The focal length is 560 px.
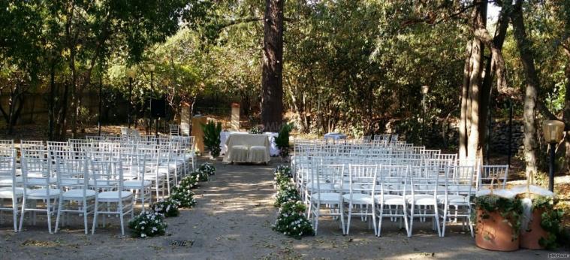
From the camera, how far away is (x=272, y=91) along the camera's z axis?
20312 millimetres

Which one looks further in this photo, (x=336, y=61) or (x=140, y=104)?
(x=140, y=104)

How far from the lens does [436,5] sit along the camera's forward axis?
12852 mm

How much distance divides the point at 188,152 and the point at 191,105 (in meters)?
17.3

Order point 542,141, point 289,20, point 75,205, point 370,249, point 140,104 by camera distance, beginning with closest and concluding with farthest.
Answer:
point 370,249 < point 75,205 < point 542,141 < point 289,20 < point 140,104

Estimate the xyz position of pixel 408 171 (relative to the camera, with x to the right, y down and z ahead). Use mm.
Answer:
(1790, 602, 8141)

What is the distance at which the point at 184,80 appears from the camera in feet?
91.5

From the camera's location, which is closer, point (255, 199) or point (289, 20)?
point (255, 199)

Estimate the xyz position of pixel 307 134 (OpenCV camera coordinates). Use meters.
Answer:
(1.13, 0.24, 28.23)

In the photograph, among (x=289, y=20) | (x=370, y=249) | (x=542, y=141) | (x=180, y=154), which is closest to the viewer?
(x=370, y=249)

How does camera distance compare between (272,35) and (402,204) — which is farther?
(272,35)

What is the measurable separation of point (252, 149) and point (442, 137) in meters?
10.2

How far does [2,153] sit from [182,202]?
3371mm

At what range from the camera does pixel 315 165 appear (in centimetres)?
850

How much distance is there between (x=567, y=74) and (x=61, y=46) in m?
12.2

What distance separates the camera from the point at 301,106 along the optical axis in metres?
30.7

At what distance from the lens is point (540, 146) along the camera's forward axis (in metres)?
16.7

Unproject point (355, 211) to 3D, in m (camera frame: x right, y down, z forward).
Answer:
(1.06, 1.23, 8.50)

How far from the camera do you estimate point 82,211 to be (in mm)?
6969

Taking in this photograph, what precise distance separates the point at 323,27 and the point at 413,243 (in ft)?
41.6

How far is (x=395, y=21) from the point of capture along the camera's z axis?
1261 centimetres

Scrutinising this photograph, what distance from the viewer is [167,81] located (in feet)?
89.4

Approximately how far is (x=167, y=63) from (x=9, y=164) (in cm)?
1947
